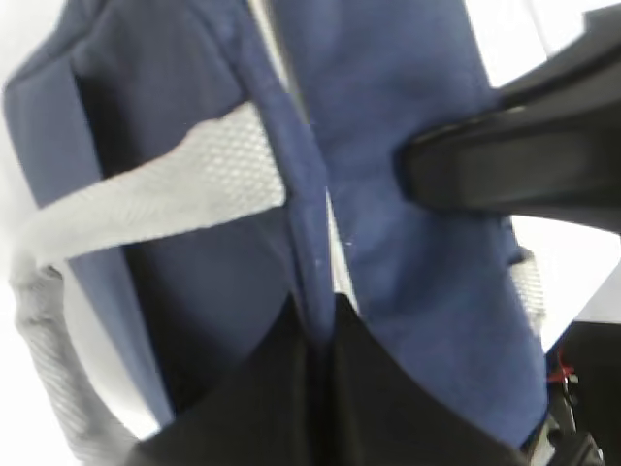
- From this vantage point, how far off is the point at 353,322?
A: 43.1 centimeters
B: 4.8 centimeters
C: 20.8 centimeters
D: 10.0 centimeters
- D: 10.0 centimeters
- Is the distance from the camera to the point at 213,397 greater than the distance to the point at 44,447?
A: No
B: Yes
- A: No
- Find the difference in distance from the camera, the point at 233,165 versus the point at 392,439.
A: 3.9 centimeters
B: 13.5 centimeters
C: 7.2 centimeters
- A: 3.9 centimeters
